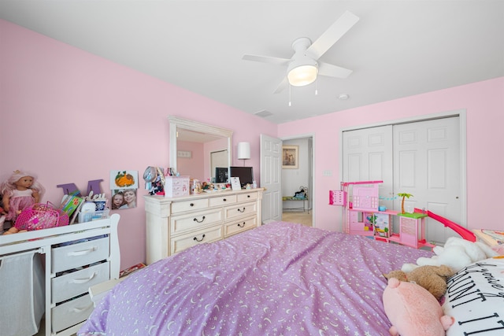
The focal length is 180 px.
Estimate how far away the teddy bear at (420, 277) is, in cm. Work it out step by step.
Opposite edges: (383, 274), (442, 298)
True size ~ 29.4 cm
Size in the image = sqrt((442 - 383)**2 + (298 - 274)**2) = 64 px
Depth = focal length * true size / size in the image = 180 * 29.4 / 64 = 82.7 cm
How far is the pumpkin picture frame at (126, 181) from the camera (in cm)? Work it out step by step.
Opposite edges: (110, 179), (138, 179)
True size ~ 32.6 cm
Size in the image = 138 - 110 = 28 px
Depth = focal length * true size / size in the image = 180 * 32.6 / 28 = 209.6 cm
